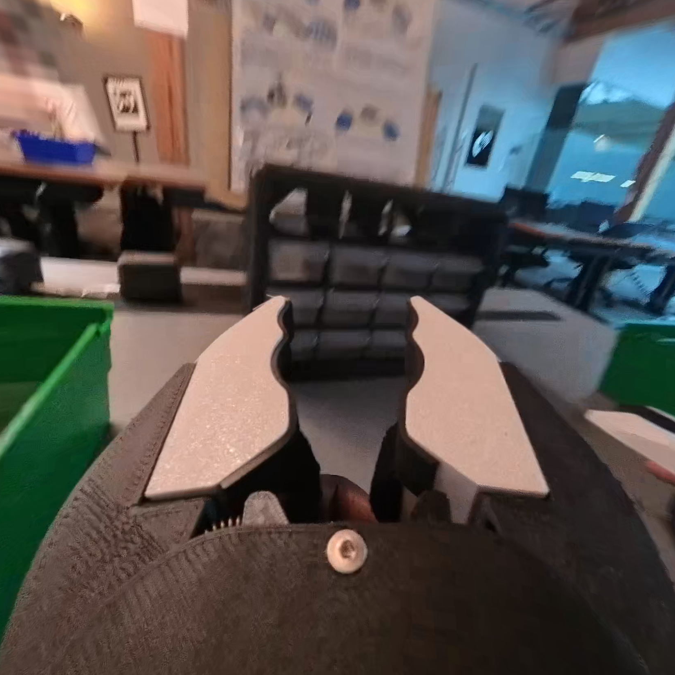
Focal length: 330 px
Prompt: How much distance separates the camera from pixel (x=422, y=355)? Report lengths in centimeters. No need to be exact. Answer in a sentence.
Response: The camera sees pixel (x=422, y=355) at a depth of 9 centimeters.

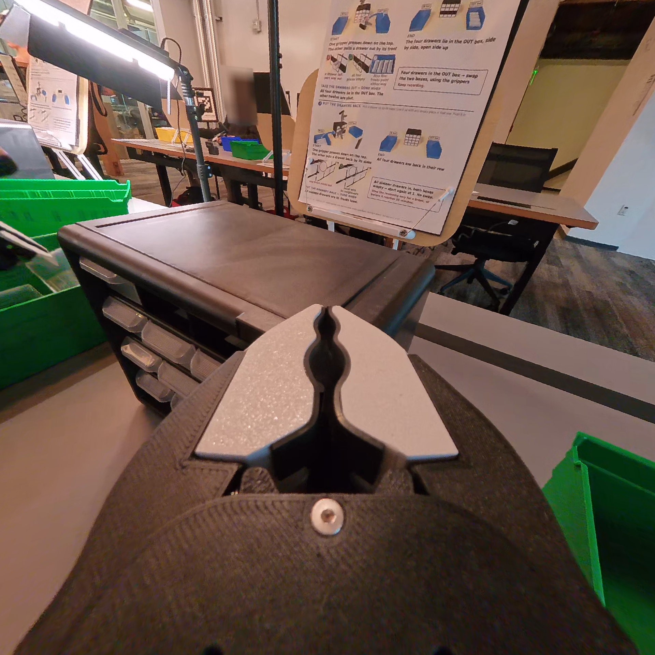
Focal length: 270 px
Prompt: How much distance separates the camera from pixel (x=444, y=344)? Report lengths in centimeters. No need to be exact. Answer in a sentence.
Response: The camera sees pixel (x=444, y=344) at a depth of 49 centimeters.

